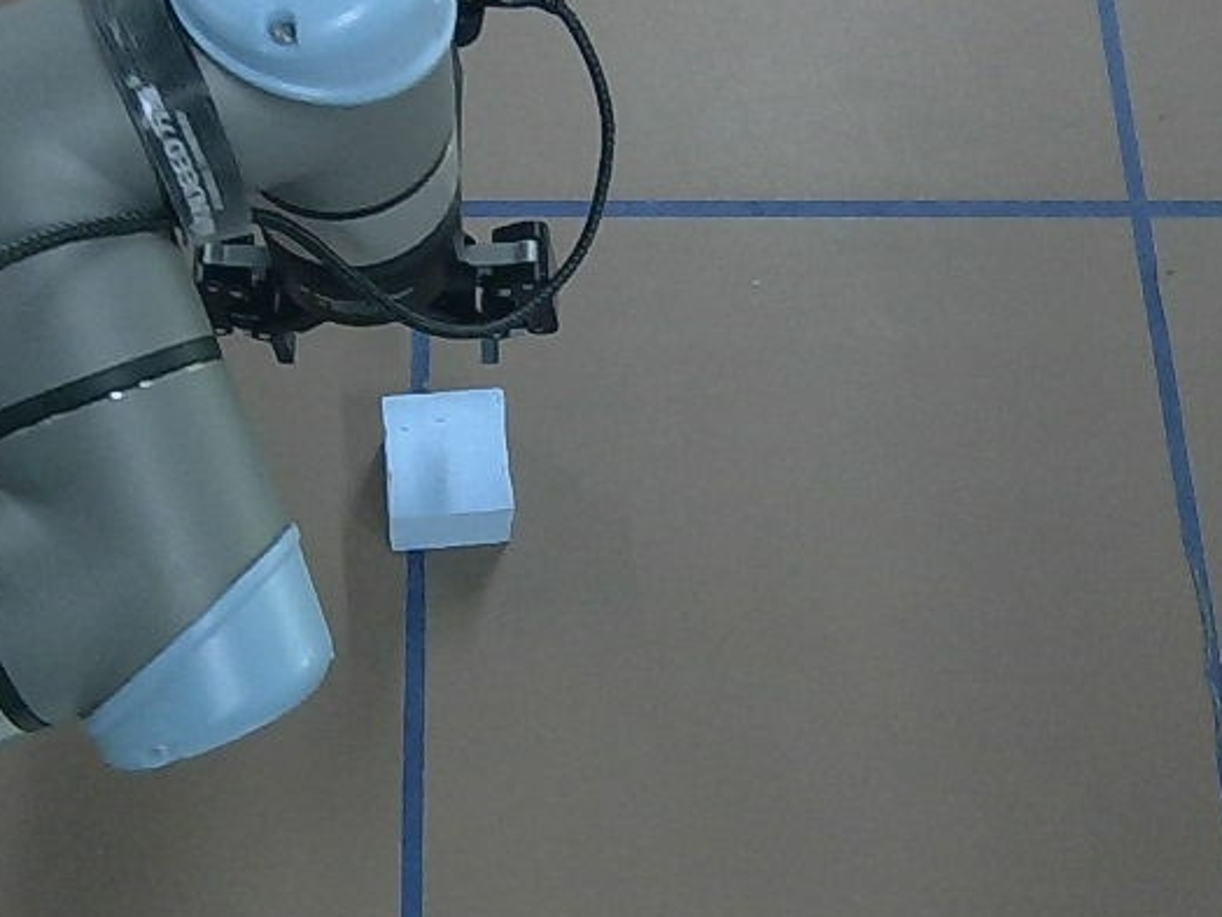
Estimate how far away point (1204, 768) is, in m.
0.795
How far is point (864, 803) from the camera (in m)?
0.789
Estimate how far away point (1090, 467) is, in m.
0.852
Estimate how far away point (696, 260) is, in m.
0.892
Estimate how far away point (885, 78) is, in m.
0.932
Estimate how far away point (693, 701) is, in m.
0.802
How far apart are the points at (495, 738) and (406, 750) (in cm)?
4.4
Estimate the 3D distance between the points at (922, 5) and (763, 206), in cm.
16.3
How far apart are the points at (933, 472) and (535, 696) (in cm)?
24.2
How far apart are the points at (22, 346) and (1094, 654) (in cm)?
59.2
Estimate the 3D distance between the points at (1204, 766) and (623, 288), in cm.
37.5
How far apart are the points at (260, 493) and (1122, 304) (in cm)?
59.7
